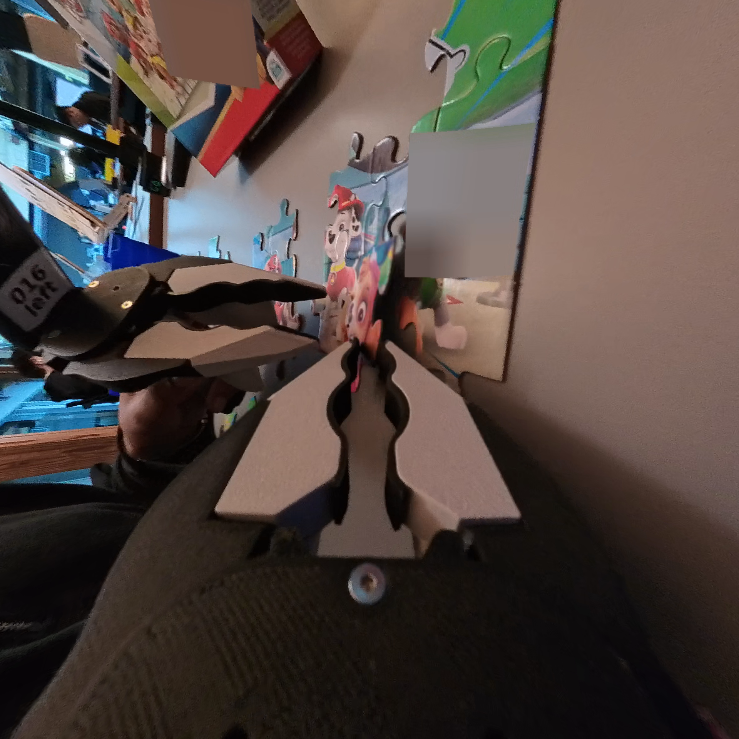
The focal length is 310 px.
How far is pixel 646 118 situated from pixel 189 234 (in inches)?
24.44

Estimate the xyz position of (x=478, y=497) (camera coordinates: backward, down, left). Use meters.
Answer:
(-0.067, 0.028, -0.024)

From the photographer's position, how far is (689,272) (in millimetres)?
79

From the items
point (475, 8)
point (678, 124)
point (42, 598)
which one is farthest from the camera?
point (42, 598)

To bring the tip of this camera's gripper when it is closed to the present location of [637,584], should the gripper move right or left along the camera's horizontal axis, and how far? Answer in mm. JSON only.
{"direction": "right", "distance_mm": 74}

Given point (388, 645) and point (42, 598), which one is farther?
point (42, 598)

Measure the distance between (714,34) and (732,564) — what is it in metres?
0.13

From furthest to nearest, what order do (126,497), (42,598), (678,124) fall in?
(126,497) > (42,598) > (678,124)

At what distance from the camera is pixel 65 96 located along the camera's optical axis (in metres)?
3.98

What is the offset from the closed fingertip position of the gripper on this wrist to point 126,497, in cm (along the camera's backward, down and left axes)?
(-13.5, 13.4, 22.6)

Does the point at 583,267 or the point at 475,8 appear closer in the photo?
the point at 583,267

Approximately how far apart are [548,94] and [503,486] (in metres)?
0.13

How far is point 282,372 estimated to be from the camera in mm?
256

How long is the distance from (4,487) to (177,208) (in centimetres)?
56.1

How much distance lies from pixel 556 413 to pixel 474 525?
5.9cm

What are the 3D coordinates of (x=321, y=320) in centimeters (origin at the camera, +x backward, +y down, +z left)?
(-20.9, -3.3, 3.2)

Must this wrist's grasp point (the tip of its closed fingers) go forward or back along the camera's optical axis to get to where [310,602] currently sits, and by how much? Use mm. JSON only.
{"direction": "back", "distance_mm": 105}

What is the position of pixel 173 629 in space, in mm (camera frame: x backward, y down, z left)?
(-45, 37, 28)

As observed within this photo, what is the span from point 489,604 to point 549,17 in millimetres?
169

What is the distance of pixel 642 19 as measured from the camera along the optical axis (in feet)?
0.28

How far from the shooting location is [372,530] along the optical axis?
0.557 ft

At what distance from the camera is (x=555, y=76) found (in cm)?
10.3

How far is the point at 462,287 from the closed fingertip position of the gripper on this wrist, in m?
0.05

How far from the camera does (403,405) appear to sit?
96 millimetres

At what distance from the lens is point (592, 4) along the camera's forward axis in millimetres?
95

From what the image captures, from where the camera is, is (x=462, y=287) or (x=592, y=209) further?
(x=462, y=287)

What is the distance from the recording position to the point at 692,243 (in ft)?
0.26
